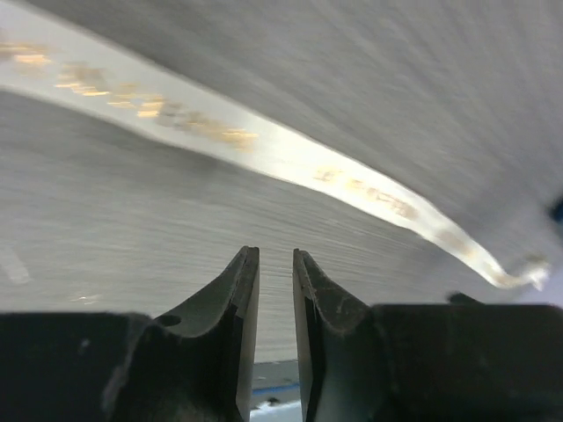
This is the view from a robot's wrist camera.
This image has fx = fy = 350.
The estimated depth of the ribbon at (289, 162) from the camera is seven inches.
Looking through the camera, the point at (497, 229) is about fourteen inches away.
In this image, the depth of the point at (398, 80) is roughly seven inches.
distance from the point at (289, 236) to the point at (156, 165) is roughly four inches
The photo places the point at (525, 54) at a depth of eight inches.
